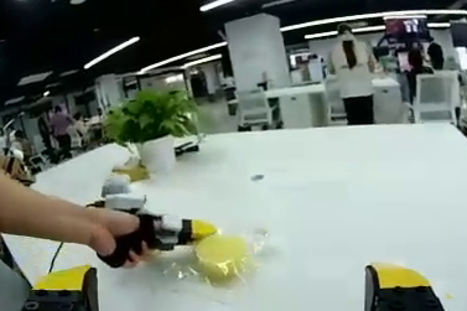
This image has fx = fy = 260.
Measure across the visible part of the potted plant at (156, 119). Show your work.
Physical span ≈ 25.4 cm
Edge pixels: (136, 144), (179, 92)
Span in pixels = √((179 - 136)² + (144 - 92)²) = 67 px
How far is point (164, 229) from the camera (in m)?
0.379
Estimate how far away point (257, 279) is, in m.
0.351
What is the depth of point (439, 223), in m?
0.335
